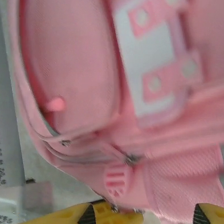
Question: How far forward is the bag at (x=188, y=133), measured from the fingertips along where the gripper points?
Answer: It's 9.1cm.

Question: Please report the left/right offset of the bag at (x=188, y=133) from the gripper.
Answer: Roughly 3.6cm to the right.

